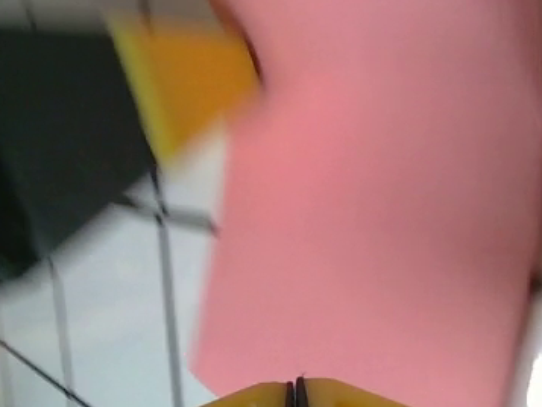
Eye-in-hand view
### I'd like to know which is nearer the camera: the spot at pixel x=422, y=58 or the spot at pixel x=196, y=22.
the spot at pixel x=422, y=58

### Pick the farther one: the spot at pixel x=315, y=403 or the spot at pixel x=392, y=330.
the spot at pixel x=392, y=330

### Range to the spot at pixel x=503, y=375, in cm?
12.0cm

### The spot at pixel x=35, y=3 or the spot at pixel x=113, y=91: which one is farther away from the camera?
the spot at pixel x=35, y=3

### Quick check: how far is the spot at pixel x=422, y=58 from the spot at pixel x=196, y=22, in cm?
8.0cm

